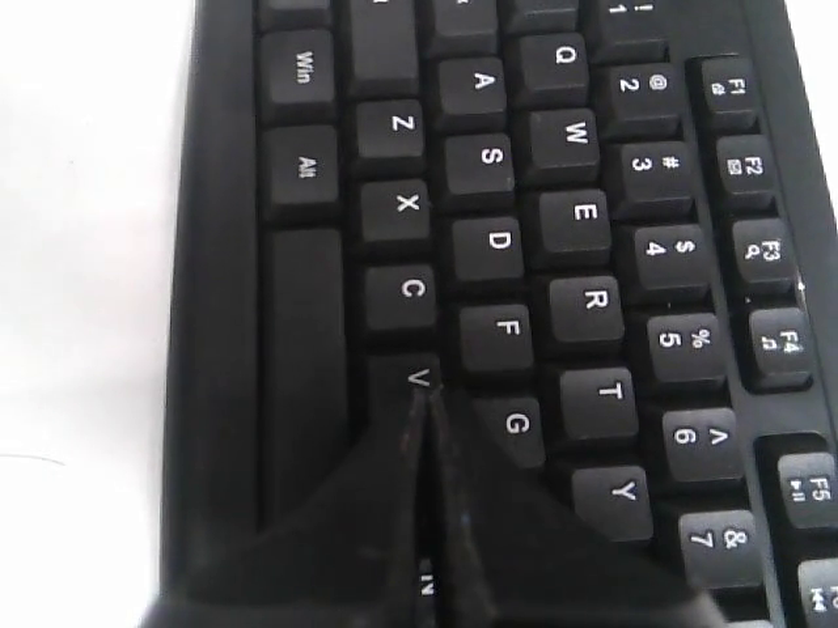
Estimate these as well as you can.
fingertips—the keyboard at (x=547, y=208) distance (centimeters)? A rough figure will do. 6
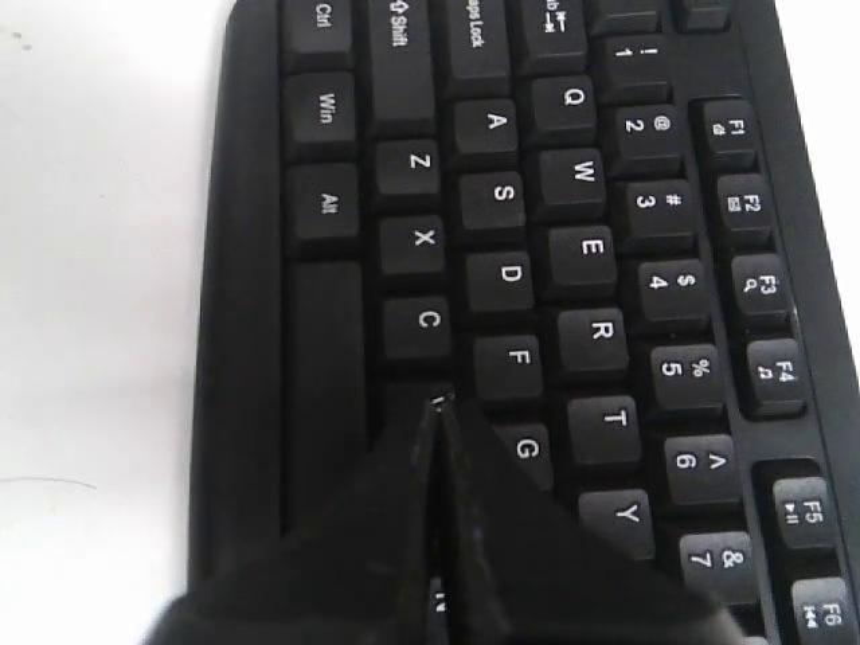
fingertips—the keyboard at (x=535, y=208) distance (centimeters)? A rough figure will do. 7
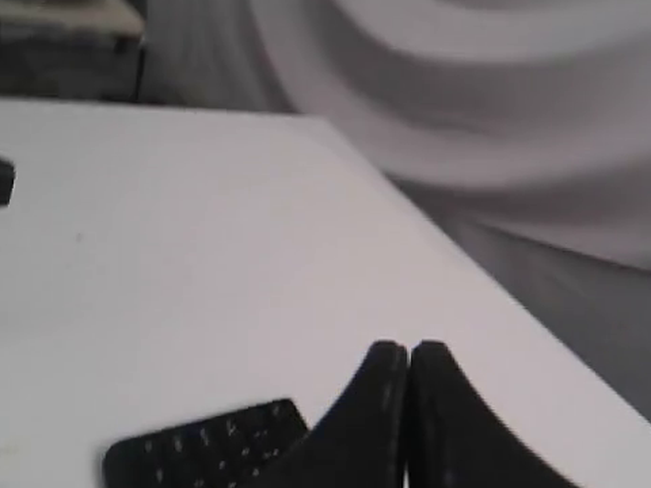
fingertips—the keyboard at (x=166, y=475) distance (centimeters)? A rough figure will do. 38
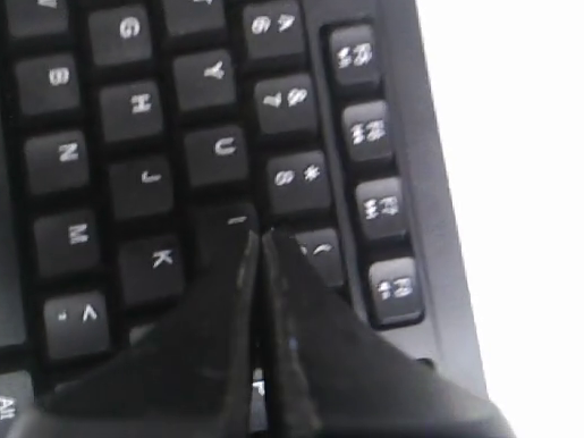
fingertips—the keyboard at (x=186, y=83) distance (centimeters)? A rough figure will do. 5
